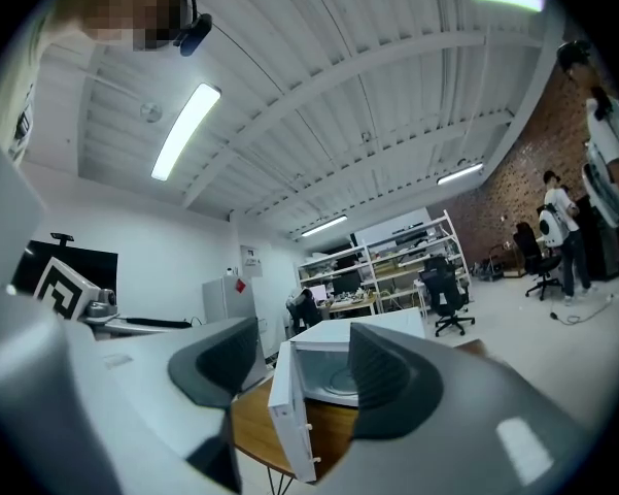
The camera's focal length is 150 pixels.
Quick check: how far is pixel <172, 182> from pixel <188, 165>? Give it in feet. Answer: 1.8 feet
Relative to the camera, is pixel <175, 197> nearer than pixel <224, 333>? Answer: No
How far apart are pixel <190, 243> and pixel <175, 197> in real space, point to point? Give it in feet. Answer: 3.3 feet
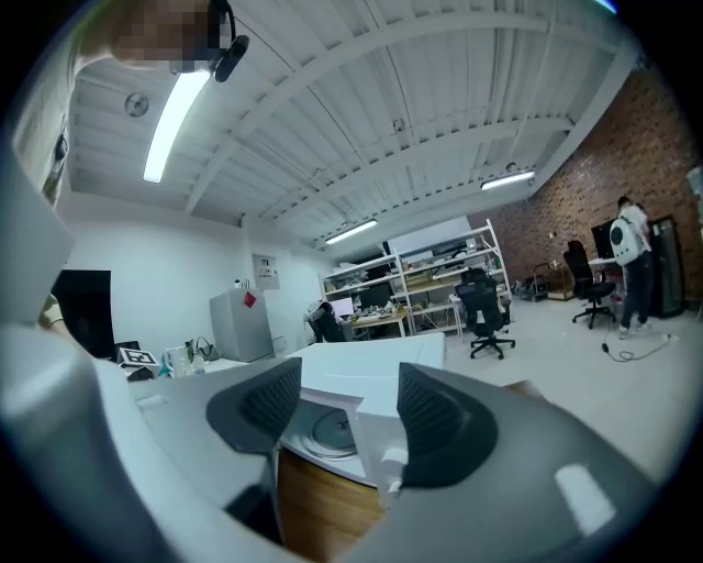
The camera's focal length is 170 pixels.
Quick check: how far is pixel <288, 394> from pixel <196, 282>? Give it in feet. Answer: 10.6 feet
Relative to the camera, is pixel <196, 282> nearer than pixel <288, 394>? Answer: No
